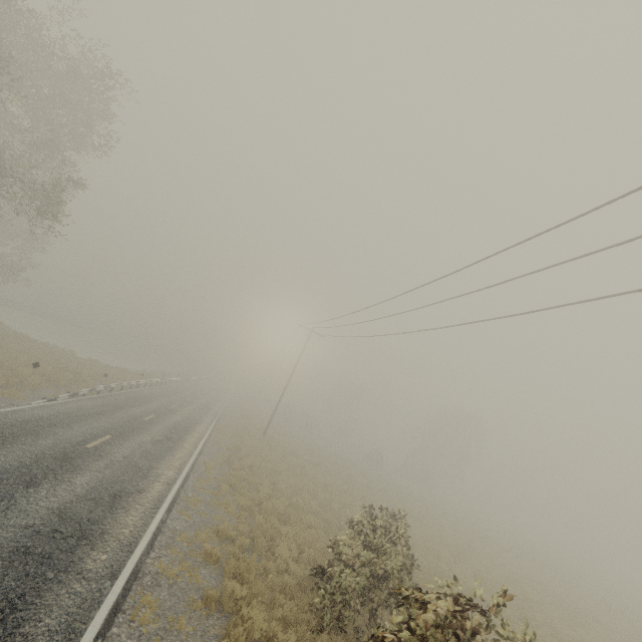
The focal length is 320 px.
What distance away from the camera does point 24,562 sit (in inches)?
240

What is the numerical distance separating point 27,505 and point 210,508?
6046 mm

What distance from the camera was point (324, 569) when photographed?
8.92 metres

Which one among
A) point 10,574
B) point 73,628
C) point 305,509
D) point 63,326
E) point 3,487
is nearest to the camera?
point 73,628

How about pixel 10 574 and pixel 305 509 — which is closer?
pixel 10 574

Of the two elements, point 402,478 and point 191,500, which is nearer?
point 191,500

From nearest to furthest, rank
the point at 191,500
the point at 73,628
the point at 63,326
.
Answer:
the point at 73,628 < the point at 191,500 < the point at 63,326

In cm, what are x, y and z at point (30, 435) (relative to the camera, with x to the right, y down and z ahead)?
(-1006, 398, 1112)

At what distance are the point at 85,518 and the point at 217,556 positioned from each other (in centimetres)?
357

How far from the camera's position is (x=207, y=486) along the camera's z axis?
14227 mm

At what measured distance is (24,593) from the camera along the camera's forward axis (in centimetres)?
553

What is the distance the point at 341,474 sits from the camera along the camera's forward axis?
97.3 ft

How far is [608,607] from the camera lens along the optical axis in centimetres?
2239

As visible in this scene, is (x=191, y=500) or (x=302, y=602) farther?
(x=191, y=500)

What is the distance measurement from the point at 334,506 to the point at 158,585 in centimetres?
1334

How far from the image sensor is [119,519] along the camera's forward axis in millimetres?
8766

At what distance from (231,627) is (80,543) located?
386cm

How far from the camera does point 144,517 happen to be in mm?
9438

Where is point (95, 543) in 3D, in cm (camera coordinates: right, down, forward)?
(-524, 517, 746)
